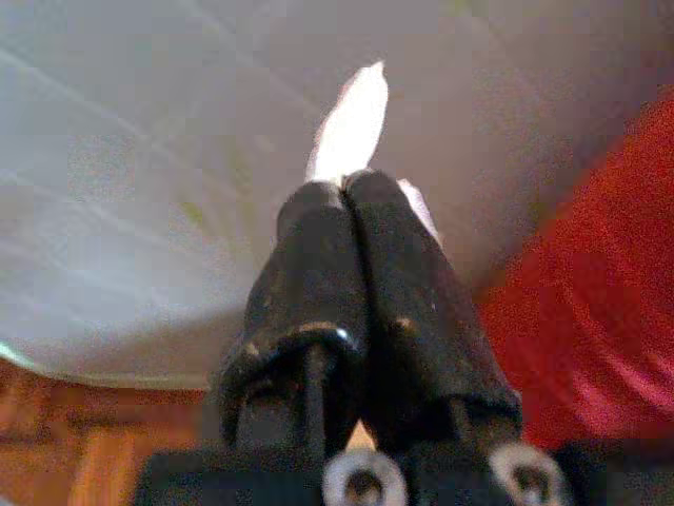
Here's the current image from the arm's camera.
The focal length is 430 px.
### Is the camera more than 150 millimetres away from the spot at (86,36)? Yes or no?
Yes.

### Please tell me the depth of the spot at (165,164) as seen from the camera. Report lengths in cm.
About 31.9 centimetres.

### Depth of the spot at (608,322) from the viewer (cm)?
About 27.1 centimetres.

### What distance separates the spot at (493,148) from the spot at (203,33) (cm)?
About 20.5 centimetres.

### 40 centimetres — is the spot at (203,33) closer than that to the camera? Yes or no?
Yes.

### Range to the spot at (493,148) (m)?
About 0.304 metres.

